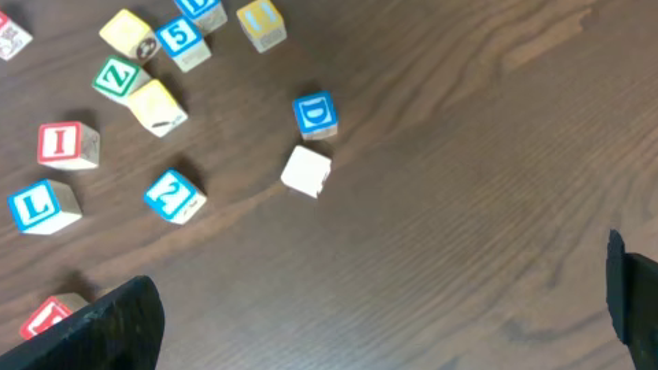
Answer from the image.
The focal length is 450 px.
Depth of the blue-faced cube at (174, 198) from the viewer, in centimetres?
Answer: 34.3 centimetres
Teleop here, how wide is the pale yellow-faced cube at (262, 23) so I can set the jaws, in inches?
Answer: 1.3 inches
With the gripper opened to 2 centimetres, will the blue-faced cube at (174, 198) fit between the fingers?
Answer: nope
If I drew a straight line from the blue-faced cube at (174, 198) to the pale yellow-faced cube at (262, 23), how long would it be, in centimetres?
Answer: 16.5 centimetres
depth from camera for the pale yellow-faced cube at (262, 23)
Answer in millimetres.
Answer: 391 millimetres
